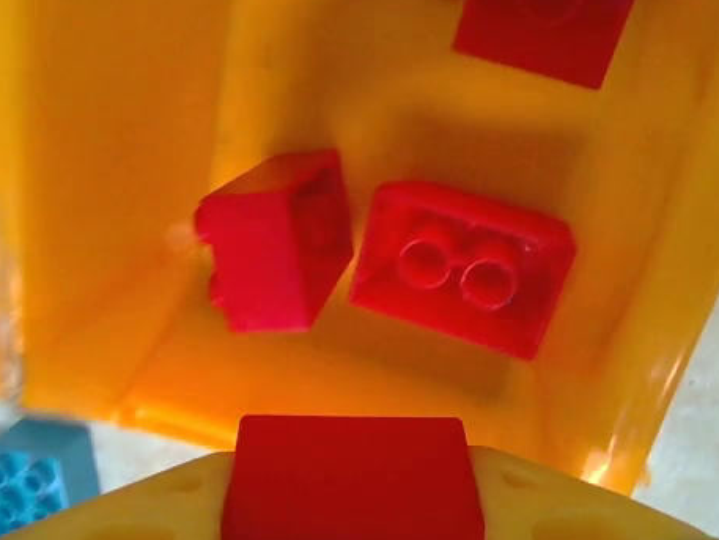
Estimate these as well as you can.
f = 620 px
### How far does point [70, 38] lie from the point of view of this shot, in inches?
Roughly 4.4in

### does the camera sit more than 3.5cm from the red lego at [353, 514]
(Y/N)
Y

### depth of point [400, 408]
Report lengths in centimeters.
Roughly 18.1cm

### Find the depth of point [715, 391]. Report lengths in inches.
Roughly 6.7in

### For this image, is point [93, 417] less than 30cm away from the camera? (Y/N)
Y

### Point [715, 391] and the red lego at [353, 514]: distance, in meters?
Roughly 0.138m

